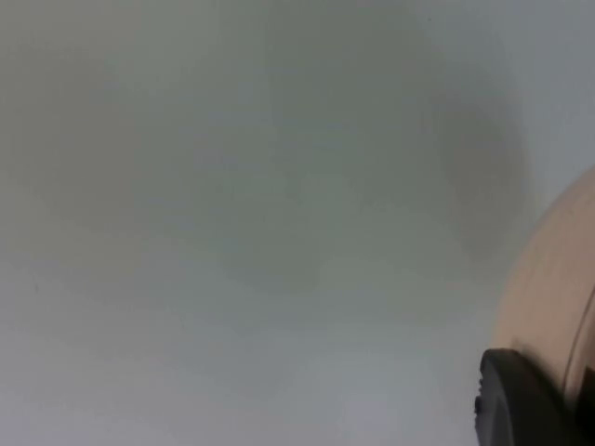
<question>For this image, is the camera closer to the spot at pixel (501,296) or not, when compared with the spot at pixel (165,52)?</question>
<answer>no</answer>
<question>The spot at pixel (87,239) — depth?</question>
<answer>220 millimeters</answer>
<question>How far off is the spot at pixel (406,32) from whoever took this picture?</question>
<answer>246 millimeters</answer>
